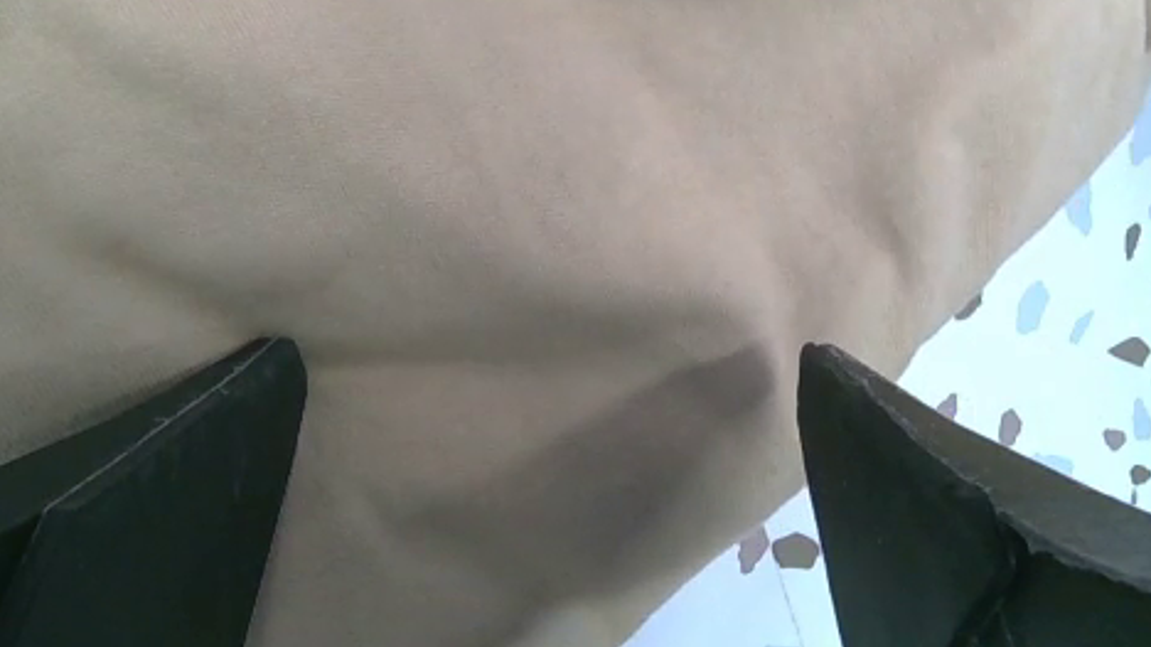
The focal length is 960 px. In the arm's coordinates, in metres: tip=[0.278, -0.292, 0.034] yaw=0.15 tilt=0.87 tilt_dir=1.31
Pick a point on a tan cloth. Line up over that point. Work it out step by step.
Tan cloth: at (559, 15)
Spot straight below the gripper: (533, 359)
Gap right in the image ~ 0.002 m
Gap up in the image ~ 0.053 m
Image right, in the arm's axes = (cos(yaw), sin(yaw)) = (cos(0.15), sin(0.15)) = (0.989, 0.149)
Image up, in the arm's axes = (-sin(yaw), cos(yaw)) = (-0.149, 0.989)
Move = gap right * image right + gap up * image up = 0.002 * (0.989, 0.149) + 0.053 * (-0.149, 0.989) = (-0.006, 0.053) m
Target = tip + move = (0.278, -0.292) + (-0.006, 0.053) = (0.272, -0.239) m
Distance to move = sqrt((-0.006)**2 + 0.053**2) = 0.053 m
Lined up before moving (within 0.02 m)? 0.053 >= 0.02, so no
